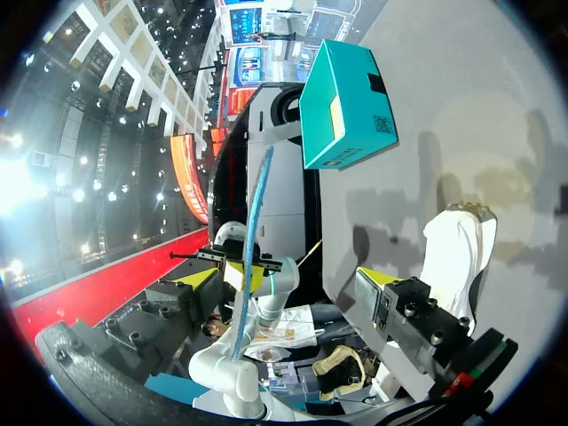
Tell me: the spot at pixel (145, 261) or the spot at pixel (171, 119), which is nearer the camera? -> the spot at pixel (145, 261)
Please tell me the depth of the spot at pixel (256, 102) as seen from the camera. -> 2.58 m
How much farther from the camera is the spot at pixel (185, 132) than the spot at pixel (343, 241)? -> 5.82 m
Give me the direct distance from the spot at pixel (145, 261) to the spot at pixel (185, 132). -> 5.16 m
How far into the scene is the spot at pixel (334, 66), counting from the camera? -> 0.34 m
What's the depth to the spot at pixel (283, 177)? -> 2.65 m
How far apart, point to point, are the spot at pixel (256, 102) and the spot at pixel (343, 241)? -> 2.64 m
how far is the spot at pixel (171, 119) from the spot at pixel (283, 177) in real life -> 6.31 m
